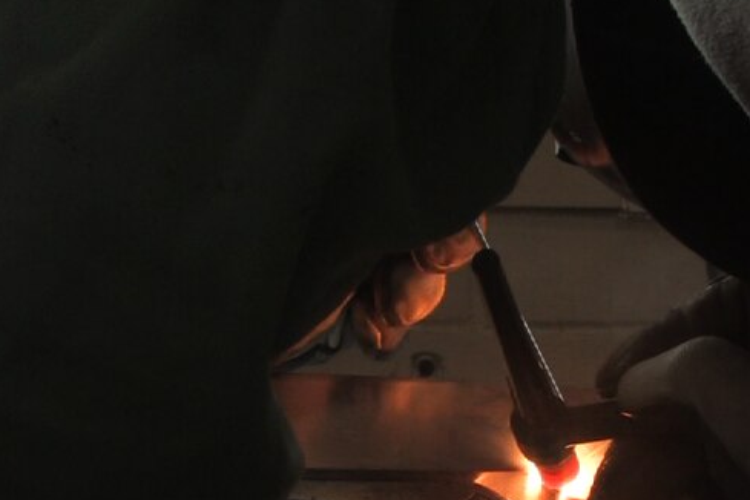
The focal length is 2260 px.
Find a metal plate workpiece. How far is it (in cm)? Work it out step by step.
Pixel: (396, 424)
Edges: (287, 416), (509, 434)
Span in the image = √((509 − 287)² + (434 − 416)²) = 223 px
Actual span ≈ 11.5 cm
Distance = focal length × actual span / span in the image = 2260 × 11.5 / 223 = 116.5 cm
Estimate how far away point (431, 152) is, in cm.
85.7
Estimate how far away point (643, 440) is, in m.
1.101
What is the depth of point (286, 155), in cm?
79.5
